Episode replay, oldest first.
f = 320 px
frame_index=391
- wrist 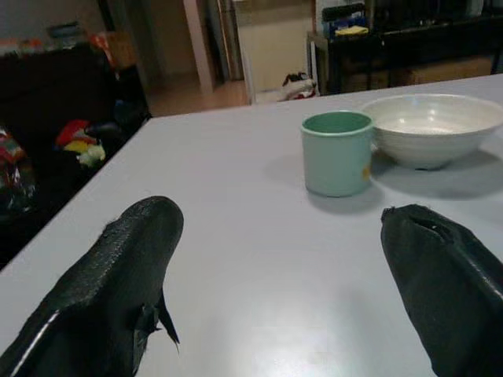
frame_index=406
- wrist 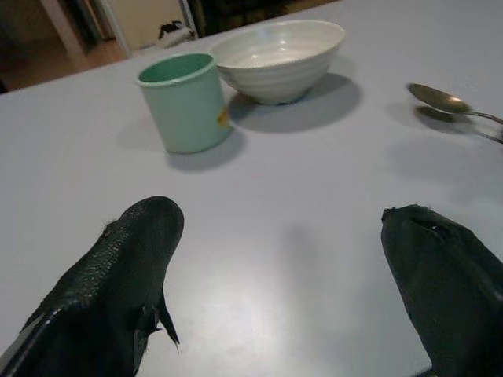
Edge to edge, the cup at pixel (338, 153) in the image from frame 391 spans 76 millimeters.
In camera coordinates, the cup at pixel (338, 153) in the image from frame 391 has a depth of 336 millimeters.
